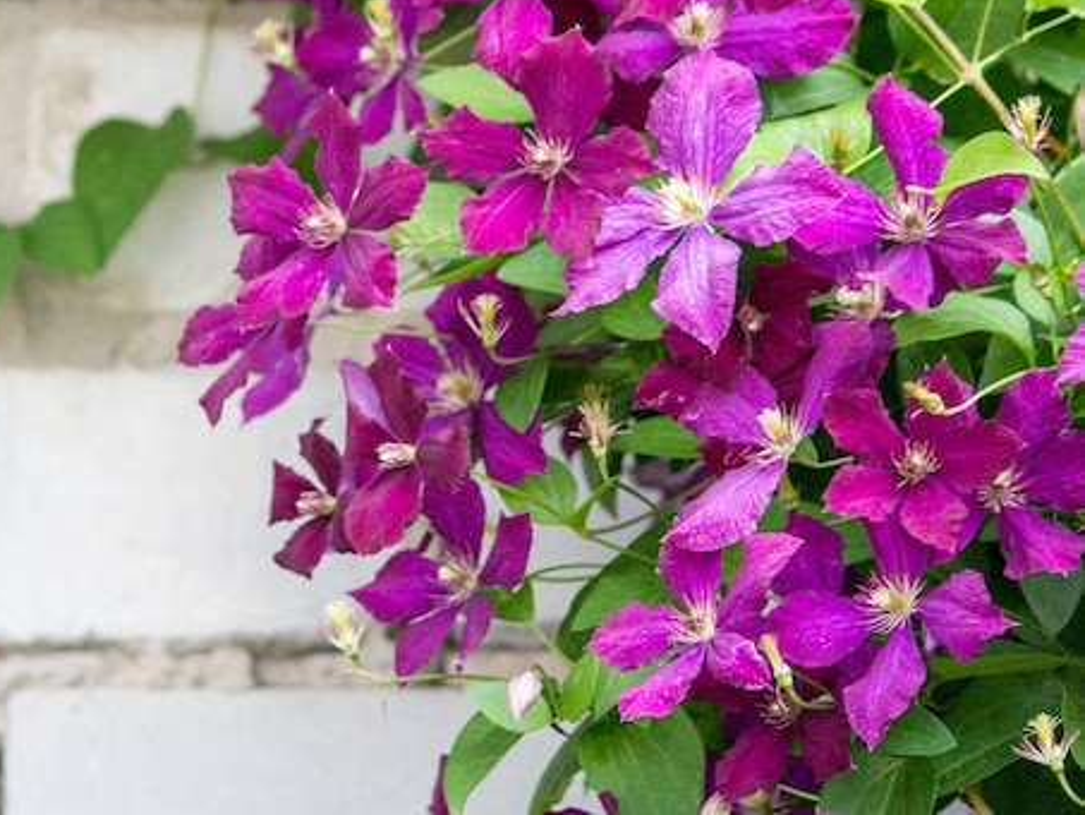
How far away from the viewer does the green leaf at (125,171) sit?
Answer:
108.2 centimeters
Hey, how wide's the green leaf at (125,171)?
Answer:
3.4 centimeters
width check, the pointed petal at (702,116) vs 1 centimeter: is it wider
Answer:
Yes
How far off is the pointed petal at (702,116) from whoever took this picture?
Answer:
76.9 centimeters
